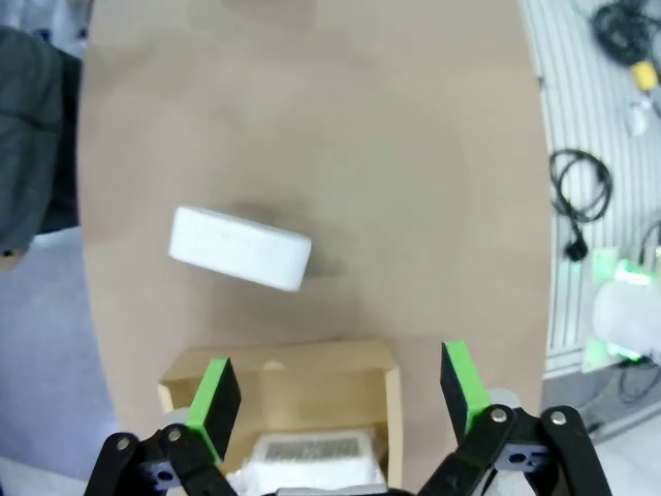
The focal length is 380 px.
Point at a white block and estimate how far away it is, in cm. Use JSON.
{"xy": [266, 255], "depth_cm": 34.3}
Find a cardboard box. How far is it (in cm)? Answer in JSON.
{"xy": [320, 386], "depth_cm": 43.3}
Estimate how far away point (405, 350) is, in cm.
43.6
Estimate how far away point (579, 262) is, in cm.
58.0
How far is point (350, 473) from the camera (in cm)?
36.5
